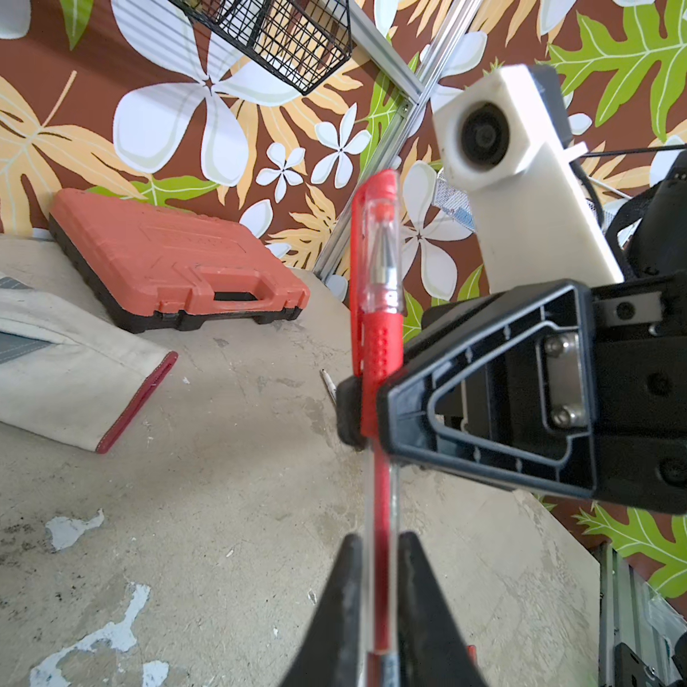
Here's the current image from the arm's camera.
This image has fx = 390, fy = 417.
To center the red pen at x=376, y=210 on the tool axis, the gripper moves 1 mm to the left and 72 mm up.
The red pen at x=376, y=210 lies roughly 80 mm from the fingertips.
